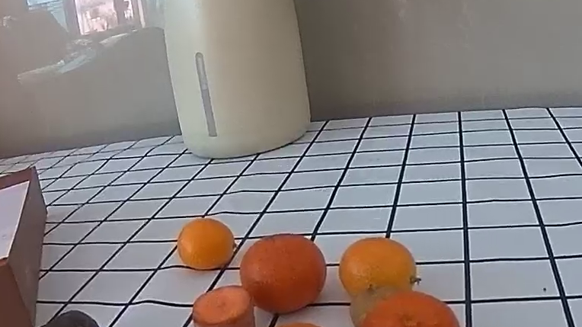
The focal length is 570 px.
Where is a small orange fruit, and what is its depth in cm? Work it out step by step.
Pixel: (285, 266)
Edge pixels: (240, 273), (326, 273)
Apparent span = 326 - 240 = 86 px
Physical span ≈ 4.2 cm
Depth = focal length · physical span / apparent span = 570 · 4.2 / 86 = 27.8 cm
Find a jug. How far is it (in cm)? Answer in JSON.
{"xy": [230, 14], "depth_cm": 47.0}
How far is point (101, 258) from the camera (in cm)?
36.1
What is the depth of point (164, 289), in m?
0.32
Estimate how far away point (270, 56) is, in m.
0.50
